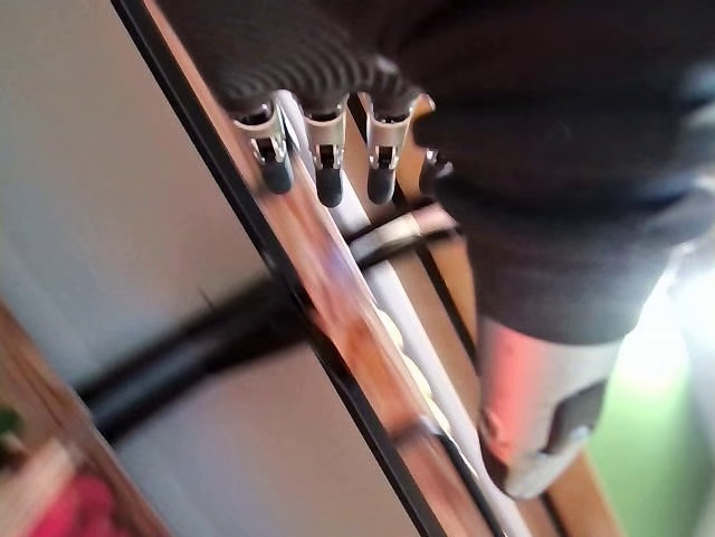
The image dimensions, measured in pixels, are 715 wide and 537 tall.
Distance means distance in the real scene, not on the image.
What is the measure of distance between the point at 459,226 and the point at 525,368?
0.035 metres

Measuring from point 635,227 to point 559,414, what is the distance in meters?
0.047

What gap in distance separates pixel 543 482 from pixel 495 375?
0.039m

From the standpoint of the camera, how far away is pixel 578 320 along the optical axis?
0.211ft

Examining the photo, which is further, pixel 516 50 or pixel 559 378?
pixel 559 378

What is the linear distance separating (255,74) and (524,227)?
6.8 cm

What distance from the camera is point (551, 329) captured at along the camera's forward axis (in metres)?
0.067

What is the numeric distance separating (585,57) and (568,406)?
6.9cm

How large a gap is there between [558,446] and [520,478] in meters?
0.017

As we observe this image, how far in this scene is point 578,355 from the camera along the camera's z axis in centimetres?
6.9

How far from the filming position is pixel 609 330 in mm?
65

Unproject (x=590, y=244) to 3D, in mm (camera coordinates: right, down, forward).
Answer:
(36, -5, 54)

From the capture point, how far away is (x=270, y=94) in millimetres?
94

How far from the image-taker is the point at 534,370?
74 mm

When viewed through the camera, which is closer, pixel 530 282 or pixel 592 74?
pixel 592 74

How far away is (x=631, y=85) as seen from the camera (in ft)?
0.134

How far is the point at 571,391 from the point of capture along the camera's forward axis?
0.243 ft

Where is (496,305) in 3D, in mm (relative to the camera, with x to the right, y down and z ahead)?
(27, 6, 71)

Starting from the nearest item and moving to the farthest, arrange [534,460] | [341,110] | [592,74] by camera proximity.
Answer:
[592,74], [534,460], [341,110]

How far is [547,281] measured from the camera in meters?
0.061

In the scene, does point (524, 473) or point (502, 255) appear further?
point (524, 473)

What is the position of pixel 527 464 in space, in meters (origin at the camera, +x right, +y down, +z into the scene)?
(0.042, 0.049, 0.089)

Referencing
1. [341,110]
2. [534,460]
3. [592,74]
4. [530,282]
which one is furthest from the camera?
[341,110]
